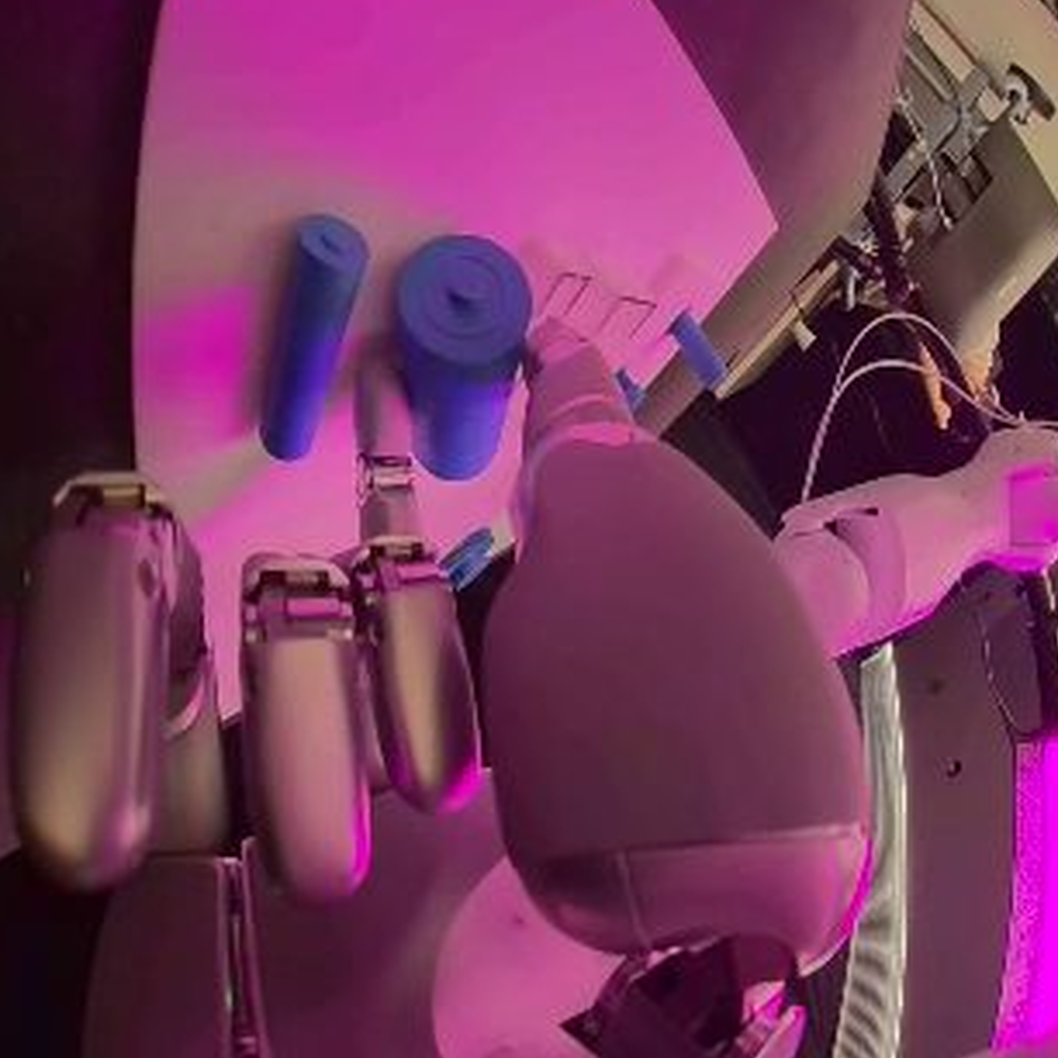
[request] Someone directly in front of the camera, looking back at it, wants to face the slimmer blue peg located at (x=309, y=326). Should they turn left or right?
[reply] right
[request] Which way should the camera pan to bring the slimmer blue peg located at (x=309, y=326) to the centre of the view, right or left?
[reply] left
